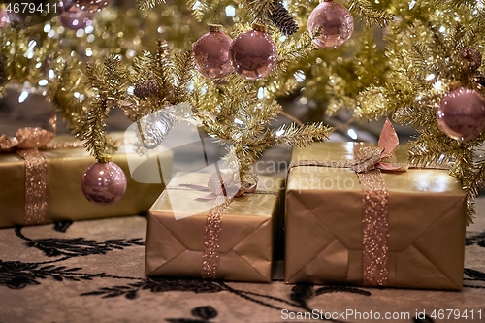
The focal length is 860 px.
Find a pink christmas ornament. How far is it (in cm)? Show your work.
Pixel: (253, 53)
Edges: (250, 79), (257, 24)
Apparent span = √((257 − 250)² + (79 − 24)²) = 55 px
Actual span ≈ 7.0 cm
Distance = focal length × actual span ÷ apparent span = 860 × 7.0 ÷ 55 = 109.5 cm
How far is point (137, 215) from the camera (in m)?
1.484
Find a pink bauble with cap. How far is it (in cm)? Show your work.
Pixel: (213, 53)
Edges: (212, 25), (213, 78)
Apparent span = √((213 − 212)² + (78 − 25)²) = 53 px
Actual span ≈ 7.0 cm
Distance = focal length × actual span ÷ apparent span = 860 × 7.0 ÷ 53 = 113.6 cm
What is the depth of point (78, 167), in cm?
141.1
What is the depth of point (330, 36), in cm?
115.8
